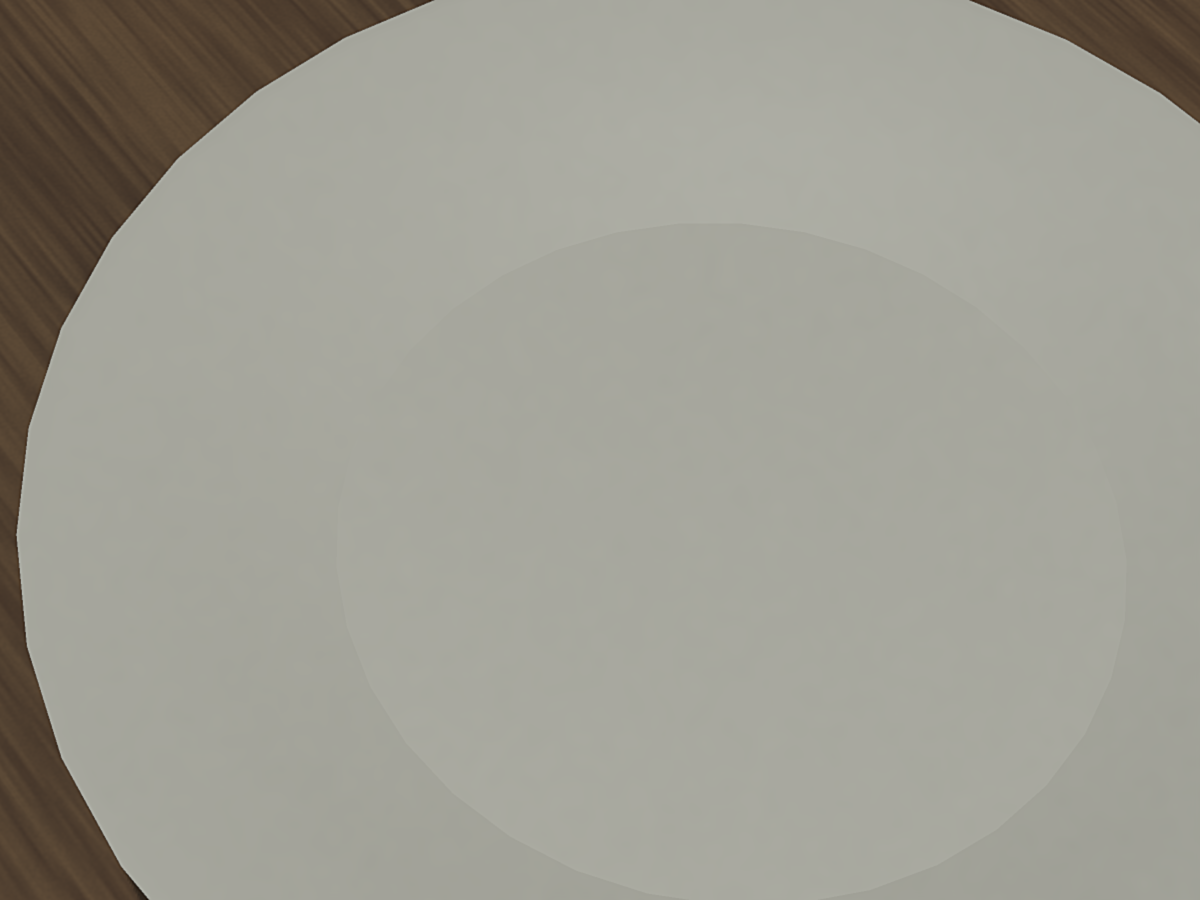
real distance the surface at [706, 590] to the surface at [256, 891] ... 3.7 inches.
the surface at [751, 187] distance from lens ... 17.9 inches.
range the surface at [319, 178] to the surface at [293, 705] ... 4.1 inches.
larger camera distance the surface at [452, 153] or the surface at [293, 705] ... The surface at [452, 153].
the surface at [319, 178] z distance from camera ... 17.3 inches.
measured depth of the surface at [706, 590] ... 16.1 inches.
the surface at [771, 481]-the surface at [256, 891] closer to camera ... The surface at [256, 891].
